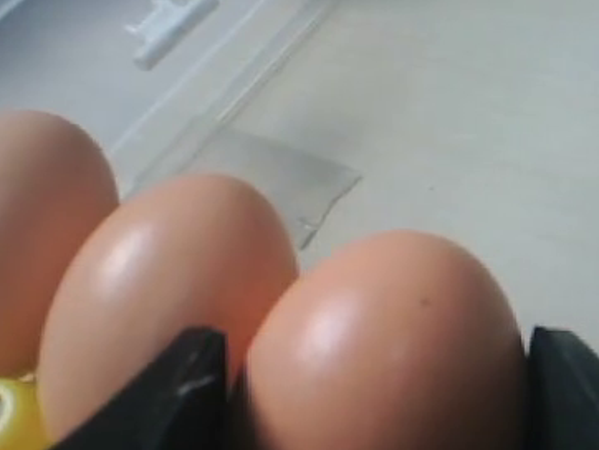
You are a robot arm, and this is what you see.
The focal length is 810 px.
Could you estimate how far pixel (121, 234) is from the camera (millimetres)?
138
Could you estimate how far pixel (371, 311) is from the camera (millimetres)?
105
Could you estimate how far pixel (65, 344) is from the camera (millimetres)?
133
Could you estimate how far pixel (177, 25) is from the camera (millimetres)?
222
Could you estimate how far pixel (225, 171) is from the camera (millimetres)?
239
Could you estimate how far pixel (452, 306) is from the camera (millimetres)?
106
